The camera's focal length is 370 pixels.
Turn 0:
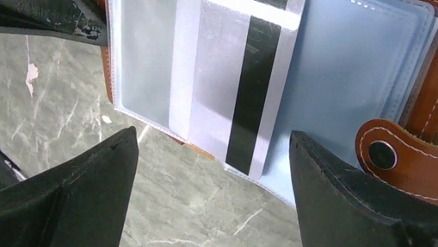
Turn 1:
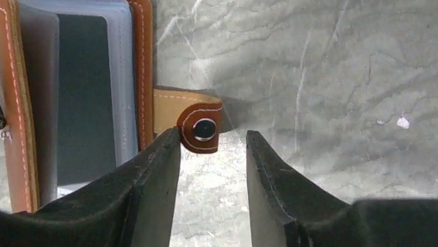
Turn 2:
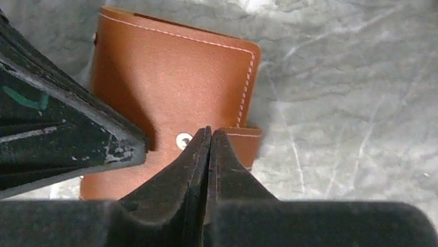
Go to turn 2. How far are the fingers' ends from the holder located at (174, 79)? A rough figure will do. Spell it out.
thirty-five millimetres

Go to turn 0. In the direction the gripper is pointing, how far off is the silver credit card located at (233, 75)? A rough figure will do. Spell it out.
nineteen millimetres

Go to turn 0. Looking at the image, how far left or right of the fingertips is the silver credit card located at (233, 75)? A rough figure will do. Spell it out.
right by nine millimetres

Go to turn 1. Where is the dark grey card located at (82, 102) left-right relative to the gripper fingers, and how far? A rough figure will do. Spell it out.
left by fifty-five millimetres

